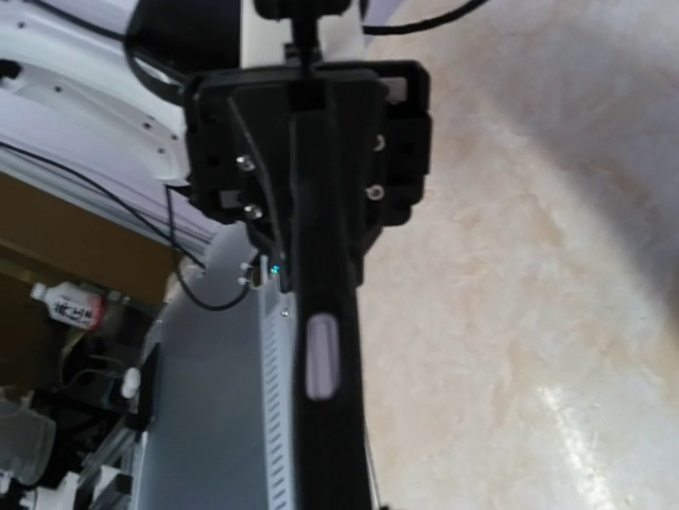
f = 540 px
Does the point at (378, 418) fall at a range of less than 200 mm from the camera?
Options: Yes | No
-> No
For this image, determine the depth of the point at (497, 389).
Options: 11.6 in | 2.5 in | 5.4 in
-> 11.6 in
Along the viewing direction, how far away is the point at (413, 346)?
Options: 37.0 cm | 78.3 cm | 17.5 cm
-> 37.0 cm
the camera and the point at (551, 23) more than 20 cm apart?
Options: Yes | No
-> Yes
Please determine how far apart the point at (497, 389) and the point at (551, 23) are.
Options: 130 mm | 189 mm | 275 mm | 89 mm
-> 275 mm
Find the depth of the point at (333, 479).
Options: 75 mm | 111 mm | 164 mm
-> 75 mm
